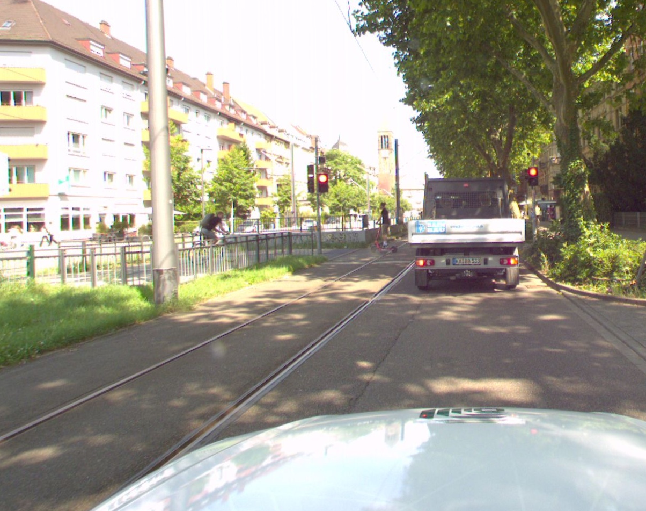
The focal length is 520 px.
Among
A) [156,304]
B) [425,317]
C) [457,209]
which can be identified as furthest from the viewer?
[457,209]

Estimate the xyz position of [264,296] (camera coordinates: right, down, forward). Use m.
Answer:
(-0.98, 0.75, 10.71)

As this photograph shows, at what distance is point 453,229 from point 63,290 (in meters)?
7.36

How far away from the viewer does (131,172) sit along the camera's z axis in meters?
55.3

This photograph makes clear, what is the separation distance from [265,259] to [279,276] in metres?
3.01

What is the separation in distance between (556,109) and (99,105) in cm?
4602

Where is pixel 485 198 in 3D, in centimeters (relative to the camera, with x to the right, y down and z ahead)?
(365, -126, 1110)

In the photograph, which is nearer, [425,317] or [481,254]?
[425,317]

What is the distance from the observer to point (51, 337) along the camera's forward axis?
7.41 metres

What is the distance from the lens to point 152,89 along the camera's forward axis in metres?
9.29

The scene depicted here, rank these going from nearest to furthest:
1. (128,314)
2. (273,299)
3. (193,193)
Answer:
1. (128,314)
2. (273,299)
3. (193,193)

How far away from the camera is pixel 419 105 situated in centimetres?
2771

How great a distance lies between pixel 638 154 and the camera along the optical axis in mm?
24392

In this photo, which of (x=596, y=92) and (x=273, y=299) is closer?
(x=273, y=299)

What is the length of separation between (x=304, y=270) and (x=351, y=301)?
593 cm

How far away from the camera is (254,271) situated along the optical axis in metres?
14.0

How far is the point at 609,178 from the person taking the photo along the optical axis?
2658 cm

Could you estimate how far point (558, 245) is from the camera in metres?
11.9

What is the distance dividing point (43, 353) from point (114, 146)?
4930 cm

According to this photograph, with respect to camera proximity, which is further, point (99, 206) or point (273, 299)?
point (99, 206)

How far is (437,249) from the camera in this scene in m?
9.82

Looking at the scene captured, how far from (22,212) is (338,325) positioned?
44620 millimetres

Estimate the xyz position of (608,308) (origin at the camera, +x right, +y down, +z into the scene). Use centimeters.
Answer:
(419, 80, 700)
